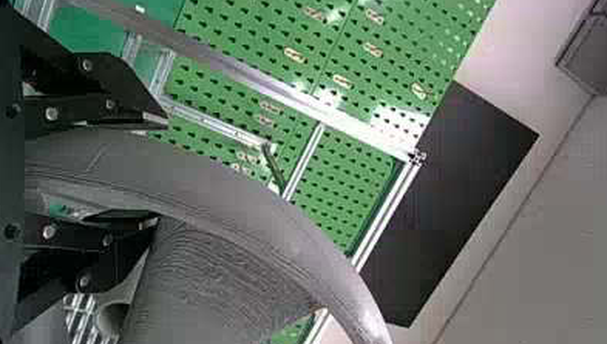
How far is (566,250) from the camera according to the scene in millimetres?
1609

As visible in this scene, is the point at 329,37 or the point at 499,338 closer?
the point at 329,37

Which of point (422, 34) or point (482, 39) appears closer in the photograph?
point (422, 34)

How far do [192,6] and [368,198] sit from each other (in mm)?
957

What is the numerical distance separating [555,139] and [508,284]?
0.795 meters

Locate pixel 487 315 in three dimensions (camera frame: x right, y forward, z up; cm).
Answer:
(100.0, 180.7, -78.2)

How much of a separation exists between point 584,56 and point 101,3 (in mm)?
2021

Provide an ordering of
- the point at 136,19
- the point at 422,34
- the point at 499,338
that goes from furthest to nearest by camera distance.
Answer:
the point at 499,338, the point at 422,34, the point at 136,19

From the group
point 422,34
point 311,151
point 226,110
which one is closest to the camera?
point 311,151

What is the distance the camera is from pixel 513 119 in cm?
154.3

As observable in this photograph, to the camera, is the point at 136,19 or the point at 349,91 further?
the point at 349,91

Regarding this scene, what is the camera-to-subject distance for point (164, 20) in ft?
2.966

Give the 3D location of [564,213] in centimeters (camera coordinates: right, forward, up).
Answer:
(130.1, 165.3, -20.8)

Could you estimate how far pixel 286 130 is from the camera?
1.231m

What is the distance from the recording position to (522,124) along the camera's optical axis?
156.3cm

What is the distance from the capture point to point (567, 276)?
1.577 meters

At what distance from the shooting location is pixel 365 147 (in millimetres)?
1324

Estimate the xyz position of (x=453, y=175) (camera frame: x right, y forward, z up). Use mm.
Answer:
(697, 1549, -14)

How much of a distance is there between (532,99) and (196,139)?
155.2 cm

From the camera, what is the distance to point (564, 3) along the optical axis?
1482 mm

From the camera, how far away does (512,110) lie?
1.582m

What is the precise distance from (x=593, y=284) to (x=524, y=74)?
999 millimetres

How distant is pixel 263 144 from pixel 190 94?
11.58 inches
